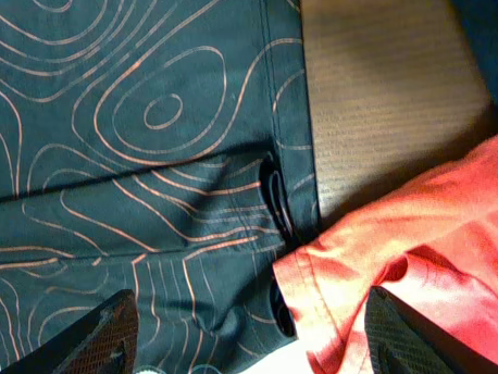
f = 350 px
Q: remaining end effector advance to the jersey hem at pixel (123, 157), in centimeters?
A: 13.1 centimeters
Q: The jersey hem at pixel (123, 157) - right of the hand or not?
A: no
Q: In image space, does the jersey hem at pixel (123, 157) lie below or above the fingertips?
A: above
